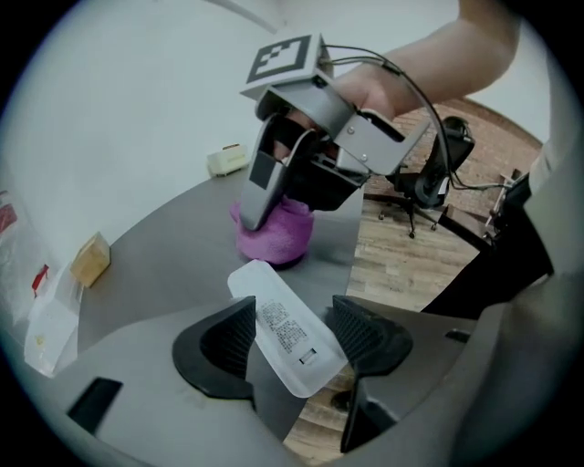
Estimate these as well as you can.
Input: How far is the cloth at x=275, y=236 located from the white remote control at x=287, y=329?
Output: 8.7cm
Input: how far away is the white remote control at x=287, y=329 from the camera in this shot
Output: 9.9cm
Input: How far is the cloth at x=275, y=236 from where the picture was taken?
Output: 14.1cm
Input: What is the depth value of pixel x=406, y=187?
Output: 102.2cm
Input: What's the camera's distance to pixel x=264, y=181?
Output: 11.8cm
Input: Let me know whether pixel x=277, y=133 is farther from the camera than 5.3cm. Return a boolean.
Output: true
